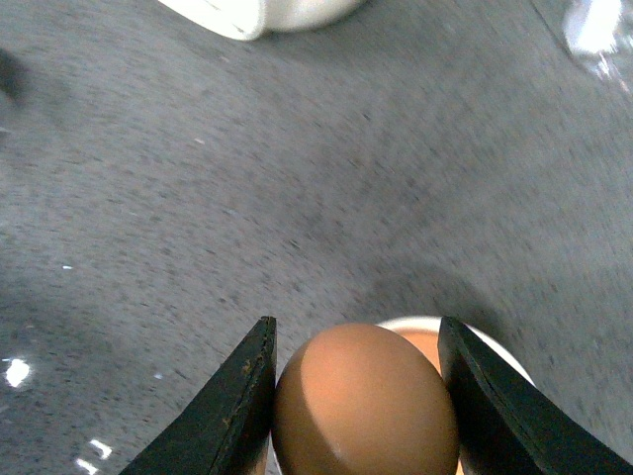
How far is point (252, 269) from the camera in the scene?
0.24 meters

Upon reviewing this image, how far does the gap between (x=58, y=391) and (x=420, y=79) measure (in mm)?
298

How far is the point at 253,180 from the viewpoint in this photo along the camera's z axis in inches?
9.88

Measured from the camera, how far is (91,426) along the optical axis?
22.7 centimetres

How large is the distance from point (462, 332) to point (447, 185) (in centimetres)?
17.4

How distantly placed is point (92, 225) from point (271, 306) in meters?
0.13

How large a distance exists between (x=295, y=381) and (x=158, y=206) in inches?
7.81

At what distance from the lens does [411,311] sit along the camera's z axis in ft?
0.76

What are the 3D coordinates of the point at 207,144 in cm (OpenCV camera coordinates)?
(-7.2, -6.3, 25.6)

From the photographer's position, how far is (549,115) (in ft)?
0.84

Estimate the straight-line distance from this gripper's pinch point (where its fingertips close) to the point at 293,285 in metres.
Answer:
0.14

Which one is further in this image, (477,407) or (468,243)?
(468,243)

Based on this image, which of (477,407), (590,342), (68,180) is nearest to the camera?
(477,407)

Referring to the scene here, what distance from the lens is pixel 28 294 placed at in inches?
9.48

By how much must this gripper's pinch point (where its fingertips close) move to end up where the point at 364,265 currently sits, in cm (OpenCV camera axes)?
(2.1, -0.8, 13.8)

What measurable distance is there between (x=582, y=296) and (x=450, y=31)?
19.2 cm

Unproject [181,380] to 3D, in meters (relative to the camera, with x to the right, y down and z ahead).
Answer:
(-0.080, 0.081, 0.230)

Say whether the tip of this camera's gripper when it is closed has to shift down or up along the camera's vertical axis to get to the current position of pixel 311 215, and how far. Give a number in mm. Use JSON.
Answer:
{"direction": "up", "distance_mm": 39}

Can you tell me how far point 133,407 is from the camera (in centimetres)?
22.8

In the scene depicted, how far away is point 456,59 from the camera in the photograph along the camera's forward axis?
0.866 ft

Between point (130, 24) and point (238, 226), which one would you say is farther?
point (130, 24)

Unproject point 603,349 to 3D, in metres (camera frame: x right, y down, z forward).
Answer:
(0.167, 0.063, 0.227)

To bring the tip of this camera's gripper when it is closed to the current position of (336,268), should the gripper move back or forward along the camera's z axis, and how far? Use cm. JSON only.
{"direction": "forward", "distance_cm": 13.8}

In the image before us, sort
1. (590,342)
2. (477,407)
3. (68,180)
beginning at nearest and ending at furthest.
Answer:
(477,407) < (590,342) < (68,180)

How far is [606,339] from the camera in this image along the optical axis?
228 mm

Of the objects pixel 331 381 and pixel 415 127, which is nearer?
pixel 331 381

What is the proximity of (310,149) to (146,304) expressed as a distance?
5.49 inches
